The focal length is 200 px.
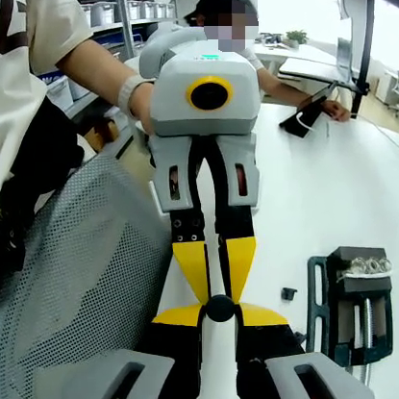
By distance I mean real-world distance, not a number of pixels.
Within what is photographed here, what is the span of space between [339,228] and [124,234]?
1.026ft

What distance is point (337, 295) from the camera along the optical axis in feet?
0.581

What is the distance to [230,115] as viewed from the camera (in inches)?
4.97

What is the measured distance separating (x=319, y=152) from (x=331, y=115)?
243 mm

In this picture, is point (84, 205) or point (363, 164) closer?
point (84, 205)

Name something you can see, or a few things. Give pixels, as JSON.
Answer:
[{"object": "grey mesh chair", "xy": [79, 282]}]

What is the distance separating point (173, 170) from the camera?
14.8 centimetres

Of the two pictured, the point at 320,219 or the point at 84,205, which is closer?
the point at 84,205

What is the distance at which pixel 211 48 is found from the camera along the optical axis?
10.8 centimetres

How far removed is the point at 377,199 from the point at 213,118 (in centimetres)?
36.8

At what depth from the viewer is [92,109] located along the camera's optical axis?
149.4 centimetres

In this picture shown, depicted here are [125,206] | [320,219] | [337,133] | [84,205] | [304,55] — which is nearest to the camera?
[84,205]

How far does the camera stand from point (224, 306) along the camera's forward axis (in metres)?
0.106

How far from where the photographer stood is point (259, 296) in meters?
0.216

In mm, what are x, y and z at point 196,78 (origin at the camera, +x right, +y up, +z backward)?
(-3, 68, -101)

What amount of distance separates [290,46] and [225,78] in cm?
317.6

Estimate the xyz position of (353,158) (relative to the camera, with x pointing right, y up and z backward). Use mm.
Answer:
(351, 101, -366)

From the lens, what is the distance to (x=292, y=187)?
324 millimetres
